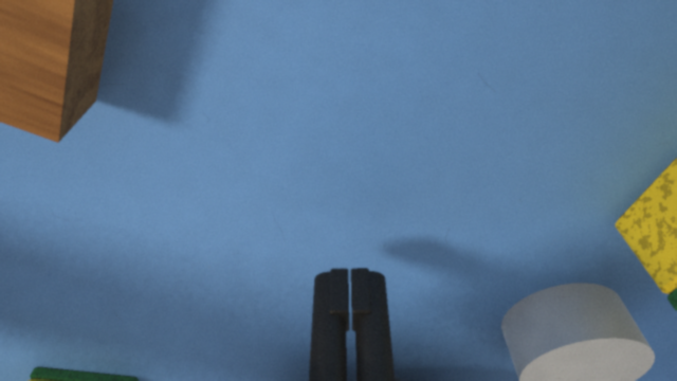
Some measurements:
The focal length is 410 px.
### Is the camera closer to the surface at 202,232 than to the surface at 444,24? Yes or no?
No

### Of the surface at 143,90 and the cylinder at pixel 575,336, which sits deeper in the scene?
I'd go with the cylinder at pixel 575,336.

### Could you check which is nearer to the camera, the surface at 202,229 or the surface at 517,22?
The nearer one is the surface at 517,22.

### Estimate, in the real 3D scene, the distance from the surface at 202,232 to the cylinder at pixel 575,336.
Somewhere around 15.5 cm.

### Please tell me the depth of the surface at 141,241 as seen from the camera.
I'd estimate 16.5 cm.

### Tell me how far into the scene the surface at 428,98 sits, measured from the camera.
The surface at 428,98 sits about 12.5 cm away.

### Any idea how far the surface at 143,90 is from the surface at 202,229?
Roughly 5.9 cm in a straight line.

